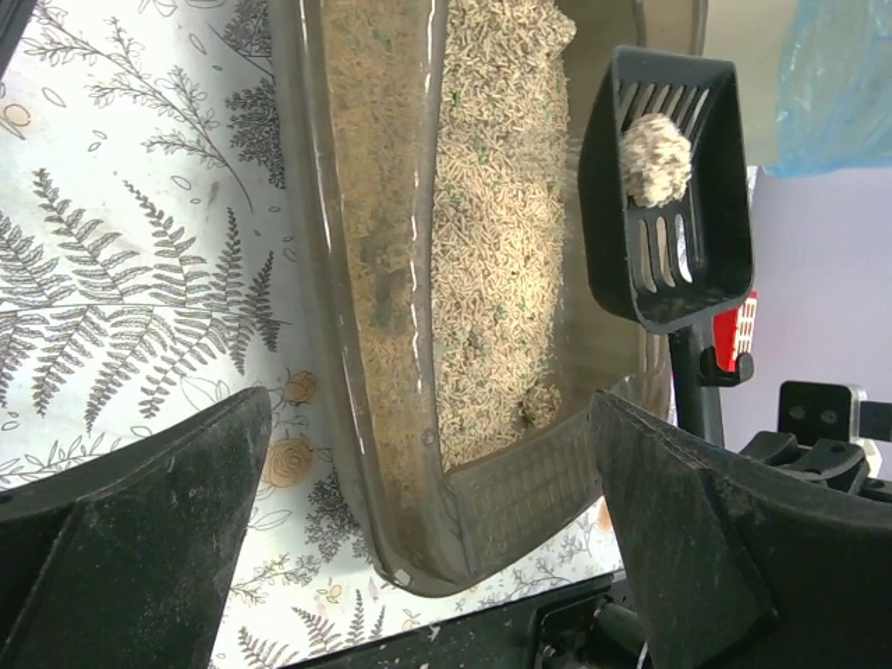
(1) how far is the handle located at (698, 403) in front of gripper along the direction its pointing
Tell me briefly.
Solution: 5.5 centimeters more.
(2) Which way to the scoop located at (671, 265) from the tool tip, left or right? Tell me briefly.
Solution: Right.
(3) how far in front of the tool tip is the scoop located at (671, 265), along the approach
Tell me briefly.
Solution: 11.5 centimeters from the fingertips.
(4) Which way is the handle located at (698, 403), left or right of the gripper jaws? Tell me briefly.
Solution: Pretty sure it's right.
